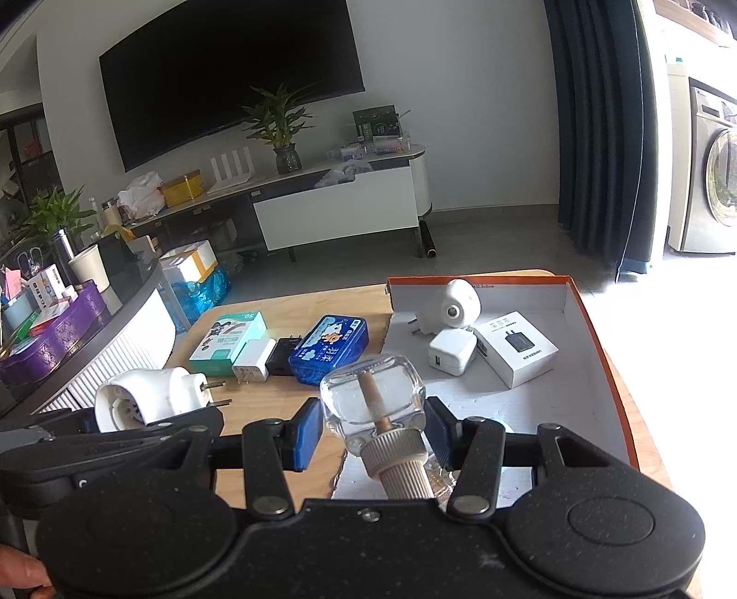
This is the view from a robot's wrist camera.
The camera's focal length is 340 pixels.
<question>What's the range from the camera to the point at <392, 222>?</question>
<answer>120.0 centimeters</answer>
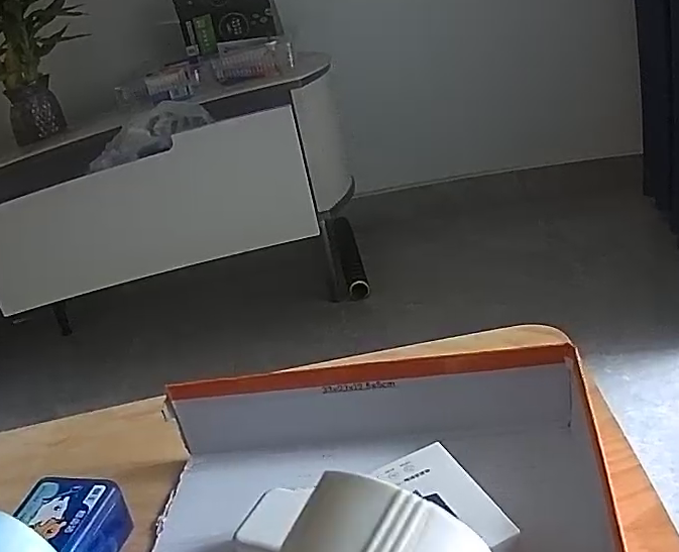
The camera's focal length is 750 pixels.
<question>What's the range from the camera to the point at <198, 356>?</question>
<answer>134.4 centimeters</answer>
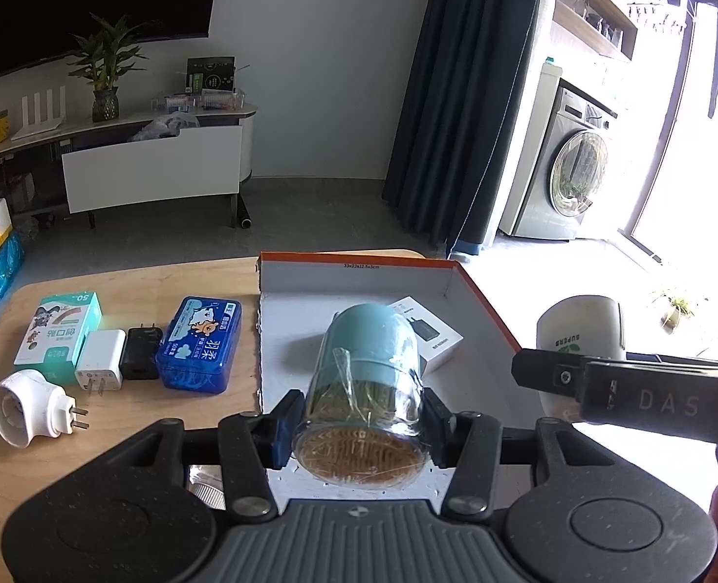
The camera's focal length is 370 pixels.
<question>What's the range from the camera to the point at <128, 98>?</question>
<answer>107.0 centimeters</answer>
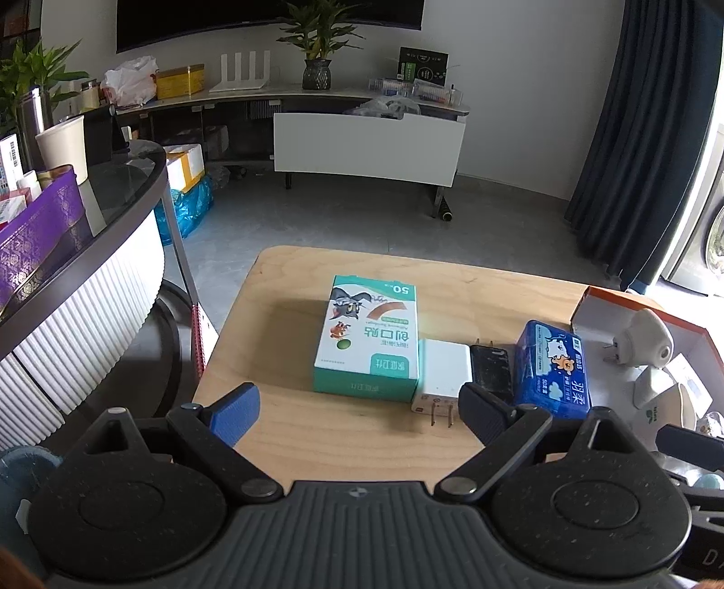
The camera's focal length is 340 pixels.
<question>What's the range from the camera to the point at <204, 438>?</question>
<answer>7.6 centimeters</answer>
